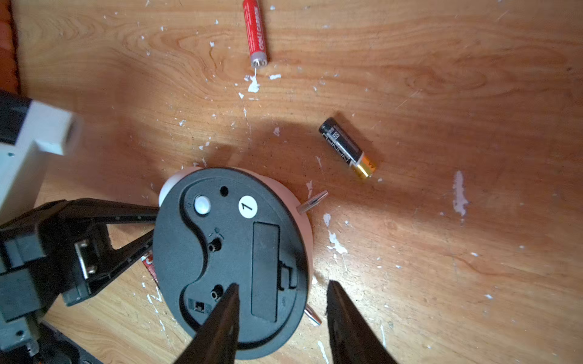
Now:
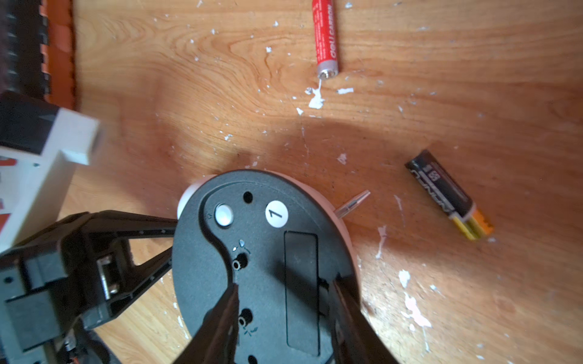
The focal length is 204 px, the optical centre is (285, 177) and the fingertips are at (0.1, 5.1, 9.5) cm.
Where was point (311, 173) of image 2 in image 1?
[254, 147]
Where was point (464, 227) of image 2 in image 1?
[359, 171]
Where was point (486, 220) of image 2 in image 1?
[370, 163]
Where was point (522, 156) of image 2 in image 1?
[392, 117]
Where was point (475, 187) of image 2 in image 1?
[365, 142]
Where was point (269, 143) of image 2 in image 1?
[218, 124]
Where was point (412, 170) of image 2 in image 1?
[323, 133]
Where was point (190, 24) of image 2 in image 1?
[140, 21]
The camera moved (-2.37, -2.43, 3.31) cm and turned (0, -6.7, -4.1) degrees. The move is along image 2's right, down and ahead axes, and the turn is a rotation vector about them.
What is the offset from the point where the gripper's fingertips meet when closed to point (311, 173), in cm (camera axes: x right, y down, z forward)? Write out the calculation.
In image 1: (254, 147)
Lens distortion: small
With the camera's turn undone = (254, 147) rotated by (0, 6.7, 4.1) degrees = (280, 146)
Shift in x = 280 - 311 = -31 px
Pixels from centre = 280 - 285 = -5 px
Depth = (focal length × move right - pixels from centre × move ahead) / shift = (204 × (-2.37) - (-5) × 3.31) / (-31) = (-483.48 - (-16.55)) / (-31) = -466.93 / (-31) = 15.1 cm
Right of the camera = (x - centre x) × depth / focal length = (311 - 285) × 15.1 / 204 = 1.9 cm
Down from the camera = (y - centre y) × depth / focal length = (173 - 177) × 15.1 / 204 = -0.3 cm
Offset = (right, down, depth) - fingertips = (1.9, -0.3, 15.1) - (0.1, 5.1, 9.5) = (1.8, -5.4, 5.6) cm
Would the fingertips close on that exact spot? no
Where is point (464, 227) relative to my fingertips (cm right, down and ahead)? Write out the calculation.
In image 1: (359, 171)
Lens distortion: small
With the camera's turn undone = (359, 171) rotated by (0, 6.7, 4.1) degrees = (388, 177)
Shift in x = 388 - 464 = -76 px
Pixels from centre = 388 - 285 = 103 px
Depth = (focal length × move right - pixels from centre × move ahead) / shift = (204 × (-2.37) - 103 × 3.31) / (-76) = (-483.48 - 340.93) / (-76) = -824.41 / (-76) = 10.8 cm
Right of the camera = (x - centre x) × depth / focal length = (464 - 285) × 10.8 / 204 = 9.5 cm
Down from the camera = (y - centre y) × depth / focal length = (227 - 177) × 10.8 / 204 = 2.6 cm
Offset = (right, down, depth) - fingertips = (9.5, 2.6, 10.8) - (0.1, 5.1, 9.5) = (9.4, -2.5, 1.3) cm
Would the fingertips close on that exact spot? no
